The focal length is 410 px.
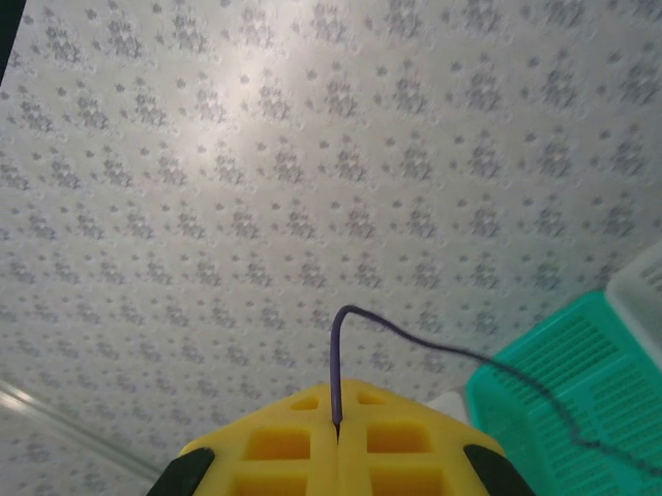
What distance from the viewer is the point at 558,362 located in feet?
2.033

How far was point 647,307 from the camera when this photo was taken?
536mm

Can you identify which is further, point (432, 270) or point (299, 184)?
point (432, 270)

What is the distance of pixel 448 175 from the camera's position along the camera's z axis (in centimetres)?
53.6

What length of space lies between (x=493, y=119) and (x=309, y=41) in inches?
9.62

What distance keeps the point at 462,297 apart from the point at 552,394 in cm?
21.7

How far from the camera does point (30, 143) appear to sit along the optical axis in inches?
23.18

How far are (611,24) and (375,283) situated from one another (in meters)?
0.427

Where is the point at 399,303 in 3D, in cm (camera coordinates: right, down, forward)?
(10.6, 8.7, 63.8)

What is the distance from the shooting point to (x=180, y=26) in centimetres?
49.3

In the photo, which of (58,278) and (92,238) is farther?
(58,278)

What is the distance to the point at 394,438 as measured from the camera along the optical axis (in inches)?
2.86

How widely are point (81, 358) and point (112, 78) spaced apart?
0.551 m

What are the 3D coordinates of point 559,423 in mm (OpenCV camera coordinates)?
(343, 265, 605)

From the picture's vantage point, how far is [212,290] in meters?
0.674

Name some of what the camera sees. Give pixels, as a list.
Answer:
- dark cable (416, 339)

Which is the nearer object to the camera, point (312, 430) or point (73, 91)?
point (312, 430)

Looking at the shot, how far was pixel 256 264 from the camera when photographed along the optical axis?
0.638 meters
